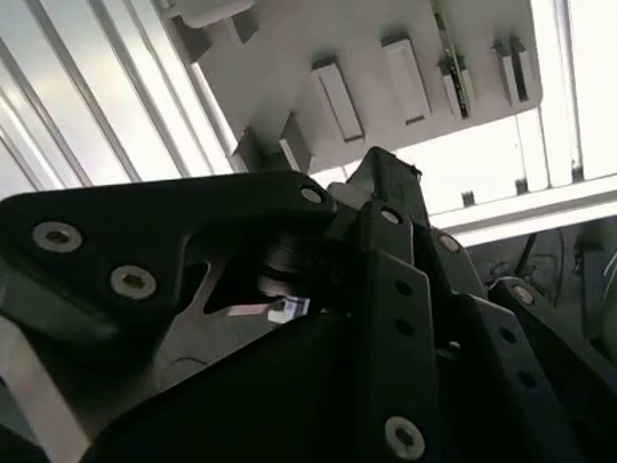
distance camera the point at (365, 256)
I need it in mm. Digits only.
103
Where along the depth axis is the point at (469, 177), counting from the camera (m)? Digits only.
0.378
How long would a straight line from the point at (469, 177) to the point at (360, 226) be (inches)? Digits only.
11.2
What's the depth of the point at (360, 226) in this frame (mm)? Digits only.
118
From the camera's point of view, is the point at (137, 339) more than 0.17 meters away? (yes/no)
no
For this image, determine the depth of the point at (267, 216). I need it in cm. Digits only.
10.5
